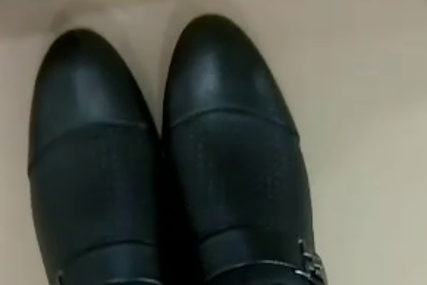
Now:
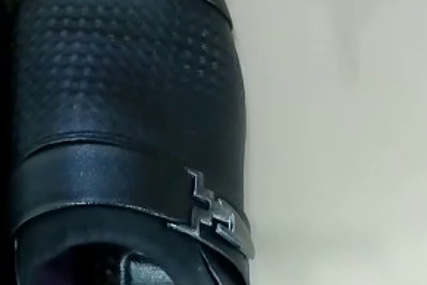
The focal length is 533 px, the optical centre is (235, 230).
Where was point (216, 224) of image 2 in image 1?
[316, 269]
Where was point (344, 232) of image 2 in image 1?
[365, 270]
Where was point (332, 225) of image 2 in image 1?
[358, 265]
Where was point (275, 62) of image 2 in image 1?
[320, 161]
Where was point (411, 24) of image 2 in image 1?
[405, 130]
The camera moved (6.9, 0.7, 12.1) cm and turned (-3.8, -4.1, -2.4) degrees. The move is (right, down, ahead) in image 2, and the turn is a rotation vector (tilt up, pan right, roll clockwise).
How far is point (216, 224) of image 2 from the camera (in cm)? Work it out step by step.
In image 1: (316, 269)
Lens distortion: small
Without the rotation = (316, 269) rotated by (3.8, 4.1, 2.4) degrees = (354, 238)
Disparity in x = 354 - 216 = 138 px
Pixels from centre = 354 - 235 = 119 px
Depth = (focal length * move right - pixels from centre * move ahead) / disparity = (533 * 6.9 - 119 * 12.1) / 138 = (3677.7 - 1439.9) / 138 = 2237.8 / 138 = 16.2 cm
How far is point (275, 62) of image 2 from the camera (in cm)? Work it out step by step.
In image 1: (320, 161)
Lens distortion: too large to triangulate
Depth ~ 23.0 cm
